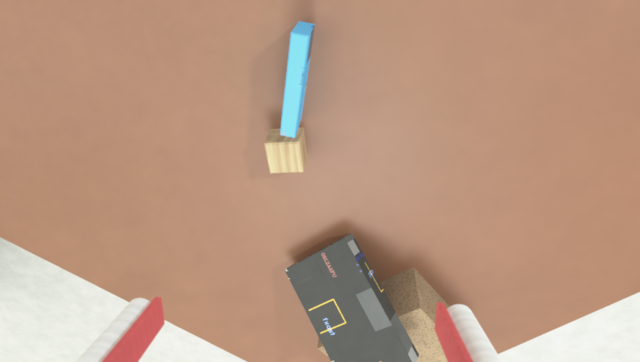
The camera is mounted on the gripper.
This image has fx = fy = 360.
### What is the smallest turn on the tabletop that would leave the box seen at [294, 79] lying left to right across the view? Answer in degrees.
81 degrees.

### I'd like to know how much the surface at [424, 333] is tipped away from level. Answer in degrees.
0 degrees.

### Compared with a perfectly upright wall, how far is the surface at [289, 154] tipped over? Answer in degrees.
90 degrees.

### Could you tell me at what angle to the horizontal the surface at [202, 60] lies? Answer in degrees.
0 degrees.

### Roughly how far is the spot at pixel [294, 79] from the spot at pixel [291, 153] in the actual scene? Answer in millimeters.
63 mm.

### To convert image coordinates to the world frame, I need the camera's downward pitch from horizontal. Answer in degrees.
56 degrees.

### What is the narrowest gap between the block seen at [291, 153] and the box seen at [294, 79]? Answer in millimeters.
9 mm.

